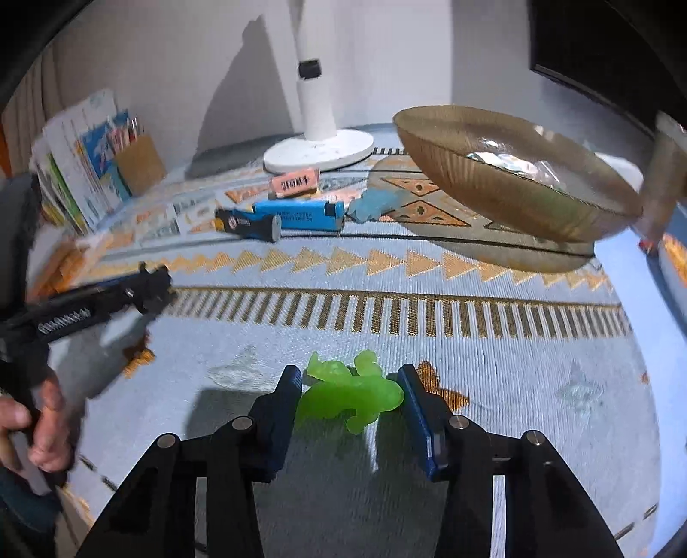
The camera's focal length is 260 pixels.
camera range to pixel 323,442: 112 mm
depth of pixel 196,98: 334 mm
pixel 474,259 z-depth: 176 mm
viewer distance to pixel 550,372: 115 mm
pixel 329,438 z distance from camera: 114 mm
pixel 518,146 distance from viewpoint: 255 mm
